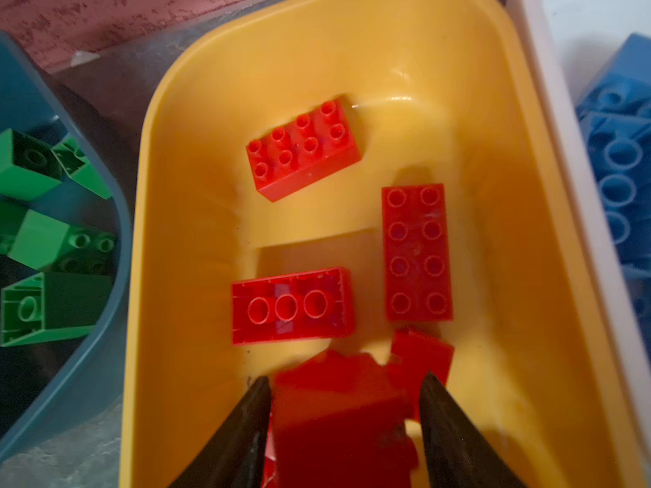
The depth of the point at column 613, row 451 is 6.9 cm.
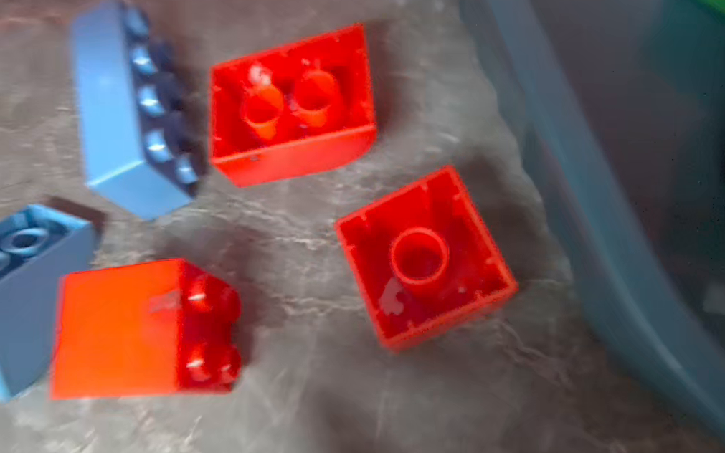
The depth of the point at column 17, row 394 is 14.0 cm.
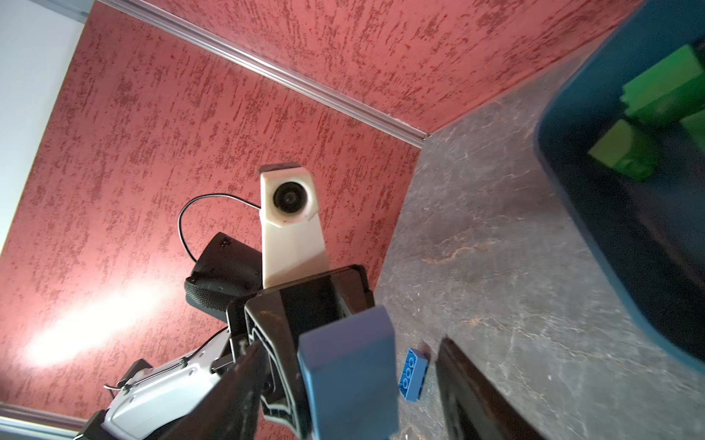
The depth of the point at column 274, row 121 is 71.7 cm.
